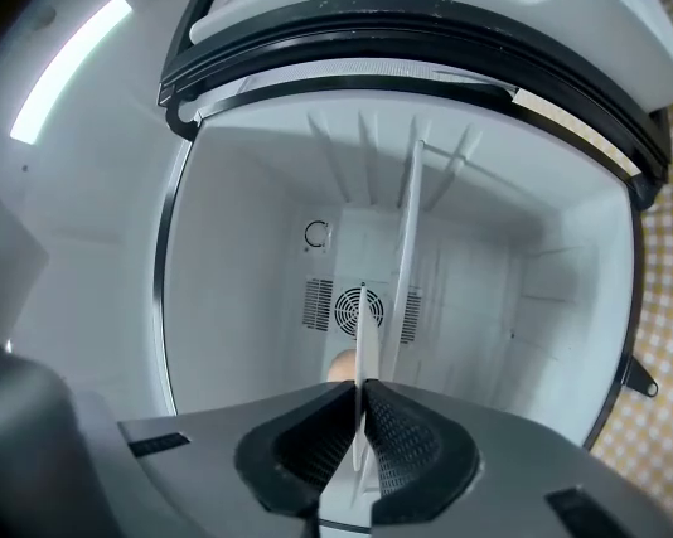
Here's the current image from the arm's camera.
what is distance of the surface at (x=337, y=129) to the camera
143mm.
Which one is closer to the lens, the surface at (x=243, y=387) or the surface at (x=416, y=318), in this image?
The surface at (x=243, y=387).
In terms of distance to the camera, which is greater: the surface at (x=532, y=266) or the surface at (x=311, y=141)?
The surface at (x=532, y=266).
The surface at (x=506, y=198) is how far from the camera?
166mm.
